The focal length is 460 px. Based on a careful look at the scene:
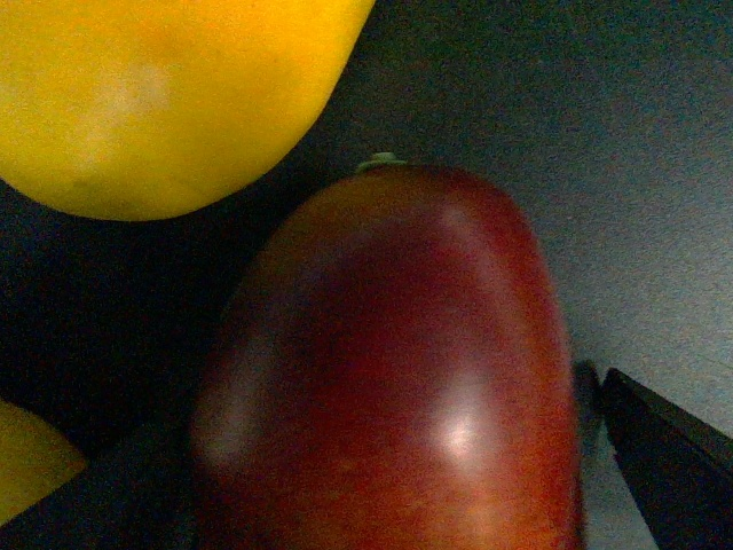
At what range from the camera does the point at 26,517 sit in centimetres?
5.9

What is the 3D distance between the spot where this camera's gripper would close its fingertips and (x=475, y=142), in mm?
56

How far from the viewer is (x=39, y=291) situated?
12.0 cm

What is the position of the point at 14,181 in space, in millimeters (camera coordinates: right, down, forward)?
(-62, -17, 79)

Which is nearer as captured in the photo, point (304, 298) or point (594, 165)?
point (304, 298)

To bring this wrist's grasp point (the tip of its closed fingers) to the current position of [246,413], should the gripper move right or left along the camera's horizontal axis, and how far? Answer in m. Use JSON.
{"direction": "left", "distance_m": 0.025}

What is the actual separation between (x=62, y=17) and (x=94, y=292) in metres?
0.073

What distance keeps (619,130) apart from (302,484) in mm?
94

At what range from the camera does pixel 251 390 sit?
6.4 cm

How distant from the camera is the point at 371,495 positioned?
5.9 cm

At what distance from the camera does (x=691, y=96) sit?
95mm

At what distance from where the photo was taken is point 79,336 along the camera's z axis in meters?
0.119

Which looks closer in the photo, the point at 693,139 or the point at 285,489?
the point at 285,489

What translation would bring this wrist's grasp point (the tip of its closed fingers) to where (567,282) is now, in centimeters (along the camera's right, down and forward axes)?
(3.6, -2.2, 0.0)

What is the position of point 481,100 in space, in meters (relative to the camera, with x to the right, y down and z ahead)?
(0.026, -0.040, 0.102)

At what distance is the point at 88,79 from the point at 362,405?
0.203ft

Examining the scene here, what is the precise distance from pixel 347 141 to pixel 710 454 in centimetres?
9.1

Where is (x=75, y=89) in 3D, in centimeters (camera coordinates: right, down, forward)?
(-4.4, -2.8, 6.7)

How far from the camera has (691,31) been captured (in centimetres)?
9.4

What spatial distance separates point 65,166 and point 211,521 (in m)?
0.061

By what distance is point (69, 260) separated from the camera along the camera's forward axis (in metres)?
0.118

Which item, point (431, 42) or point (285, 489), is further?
point (431, 42)

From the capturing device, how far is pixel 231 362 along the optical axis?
0.224 ft

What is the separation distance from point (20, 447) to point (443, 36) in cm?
12.6
